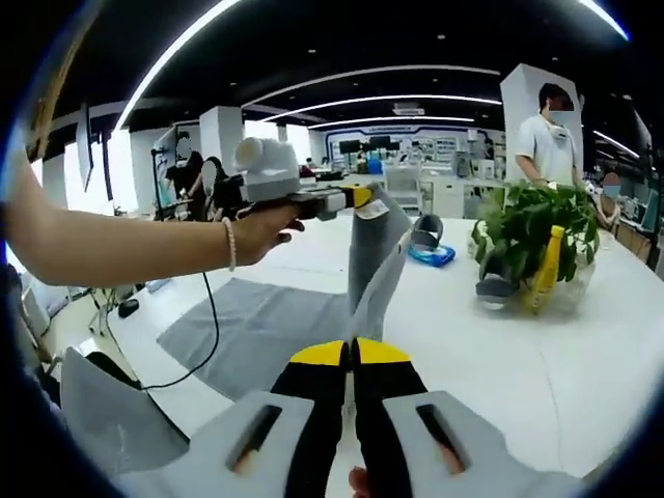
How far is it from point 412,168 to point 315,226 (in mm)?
2018

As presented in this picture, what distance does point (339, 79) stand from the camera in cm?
362.3

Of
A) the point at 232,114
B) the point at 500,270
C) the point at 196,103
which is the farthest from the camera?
the point at 232,114

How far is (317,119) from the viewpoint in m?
6.043

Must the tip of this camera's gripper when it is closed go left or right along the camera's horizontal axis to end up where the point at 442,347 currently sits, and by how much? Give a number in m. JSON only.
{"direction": "right", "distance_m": 0.175}

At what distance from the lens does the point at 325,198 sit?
0.869ft

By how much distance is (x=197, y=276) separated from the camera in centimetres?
66.2

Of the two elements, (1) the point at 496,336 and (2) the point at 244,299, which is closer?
(1) the point at 496,336

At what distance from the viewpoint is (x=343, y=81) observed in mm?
3751

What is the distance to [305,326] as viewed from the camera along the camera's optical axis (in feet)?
1.432

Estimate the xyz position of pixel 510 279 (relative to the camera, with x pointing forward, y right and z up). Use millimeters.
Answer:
(390, 385, -86)

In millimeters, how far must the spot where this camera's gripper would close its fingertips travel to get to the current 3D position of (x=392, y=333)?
311

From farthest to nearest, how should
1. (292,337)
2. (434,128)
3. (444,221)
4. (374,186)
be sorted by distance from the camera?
1. (434,128)
2. (444,221)
3. (292,337)
4. (374,186)

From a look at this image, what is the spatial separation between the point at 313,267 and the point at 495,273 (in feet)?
1.801

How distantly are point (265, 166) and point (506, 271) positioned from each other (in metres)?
0.582

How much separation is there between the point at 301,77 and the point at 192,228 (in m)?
4.559

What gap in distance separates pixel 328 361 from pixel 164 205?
2243mm

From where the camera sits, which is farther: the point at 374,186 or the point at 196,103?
the point at 196,103

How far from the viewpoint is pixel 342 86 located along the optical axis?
4.036 metres

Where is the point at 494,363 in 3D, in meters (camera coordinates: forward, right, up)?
(0.278, 0.271, -0.218)

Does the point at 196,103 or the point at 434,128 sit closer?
the point at 196,103

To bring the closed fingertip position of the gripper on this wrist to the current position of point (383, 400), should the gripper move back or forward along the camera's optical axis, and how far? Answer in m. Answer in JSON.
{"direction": "back", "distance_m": 0.070}

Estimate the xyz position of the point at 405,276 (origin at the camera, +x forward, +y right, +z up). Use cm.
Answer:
(59.5, 17.5, -9.6)

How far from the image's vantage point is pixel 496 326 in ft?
1.178

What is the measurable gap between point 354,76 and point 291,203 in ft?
15.194

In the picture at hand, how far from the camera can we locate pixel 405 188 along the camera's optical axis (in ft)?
8.794

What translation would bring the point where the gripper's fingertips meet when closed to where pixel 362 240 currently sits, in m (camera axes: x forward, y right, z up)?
(0.173, 0.016, 0.058)
